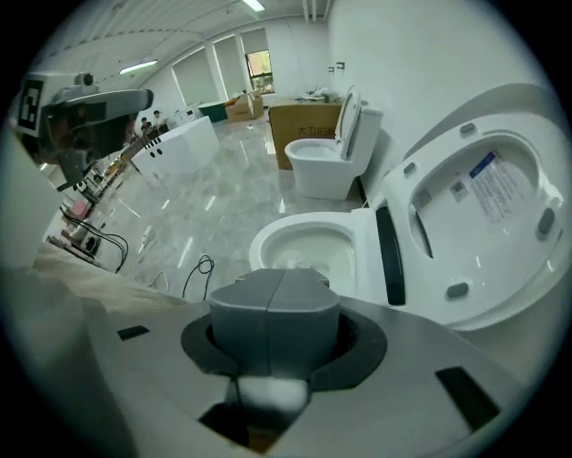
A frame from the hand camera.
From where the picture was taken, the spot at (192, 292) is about 80 cm away.
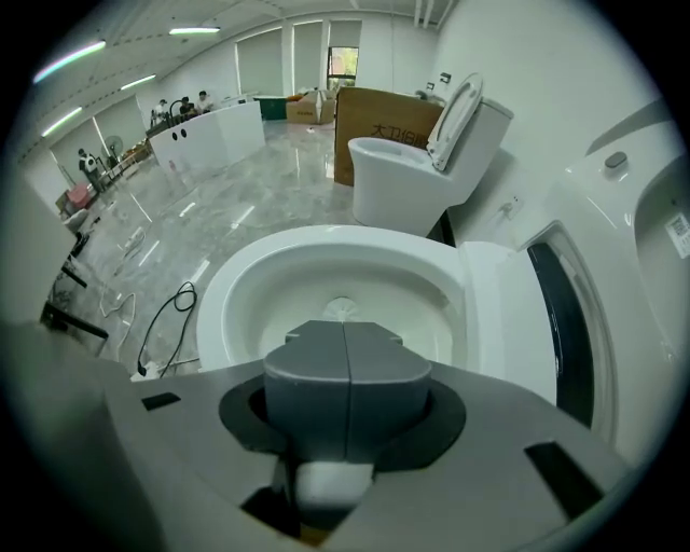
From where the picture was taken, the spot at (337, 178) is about 111 cm away.
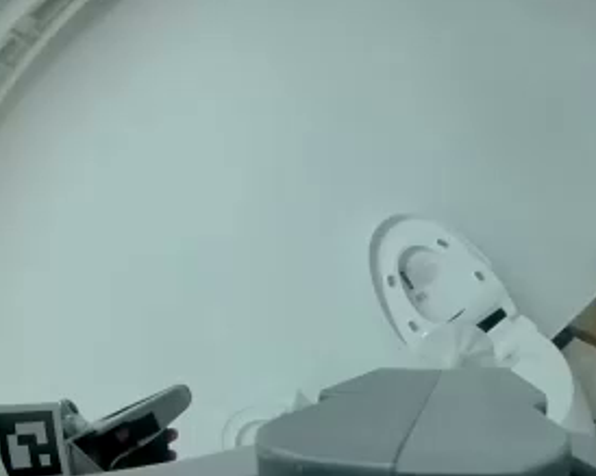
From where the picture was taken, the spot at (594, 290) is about 112 cm away.
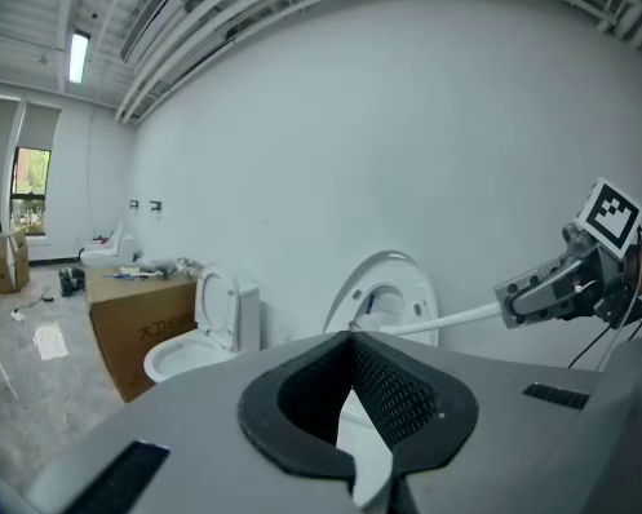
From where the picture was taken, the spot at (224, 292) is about 99 cm away.
